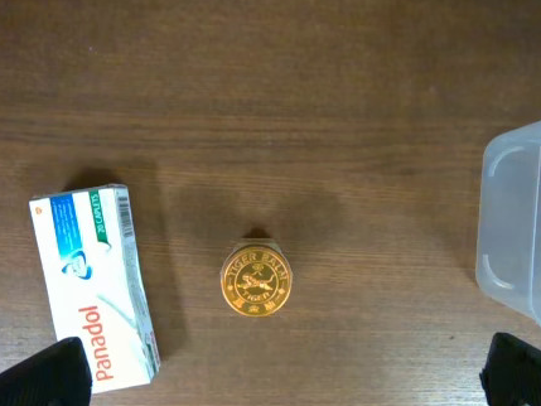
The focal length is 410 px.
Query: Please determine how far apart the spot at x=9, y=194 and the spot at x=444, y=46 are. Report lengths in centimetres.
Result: around 30.7 centimetres
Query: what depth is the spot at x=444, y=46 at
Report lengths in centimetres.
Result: around 27.7 centimetres
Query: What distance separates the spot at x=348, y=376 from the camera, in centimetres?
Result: around 27.7 centimetres
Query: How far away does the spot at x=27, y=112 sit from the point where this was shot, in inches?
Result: around 10.7 inches
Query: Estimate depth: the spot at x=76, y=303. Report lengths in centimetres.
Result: around 24.2 centimetres
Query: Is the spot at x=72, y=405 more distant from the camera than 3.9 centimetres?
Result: yes
